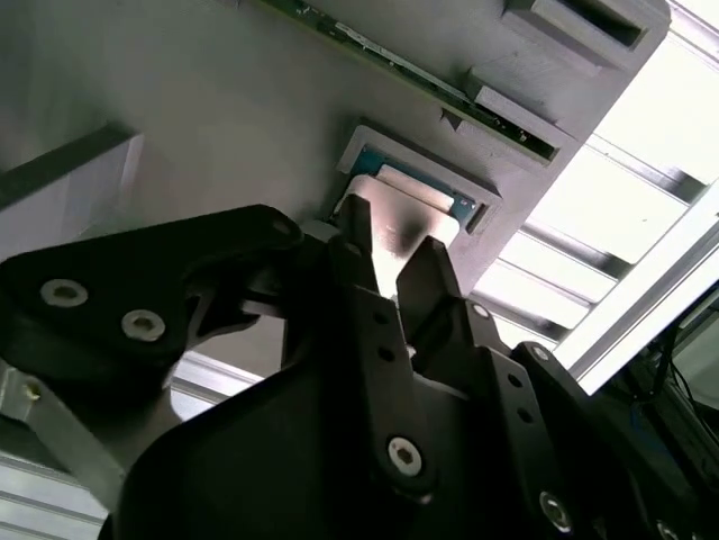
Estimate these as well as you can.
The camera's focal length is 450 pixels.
> How far into the scene is the spot at pixel (319, 473), counting from the camera in centimetres?
around 6.5 cm
> Estimate depth: the spot at pixel (572, 182). In centimetres, please.
around 17.0 cm
> I need the actual distance from the spot at pixel (539, 89) to the spot at pixel (572, 182), not the on-screen one. In centimetres, please.
around 4.1 cm
> Which one is more in the foreground, the spot at pixel (710, 276) or the spot at pixel (349, 187)?
the spot at pixel (349, 187)
> Please tell me the depth of the spot at pixel (276, 189) as seen from the camera. In centimetres, please.
around 17.0 cm
> What's the z-distance of the spot at pixel (583, 152) from the camera in centimetres?
around 16.3 cm
> The spot at pixel (539, 89) is how far from the camera in centimetres?
around 14.7 cm
> Quick check: how far is the spot at pixel (710, 276) from the spot at pixel (319, 473) in centimetres?
around 20.1 cm
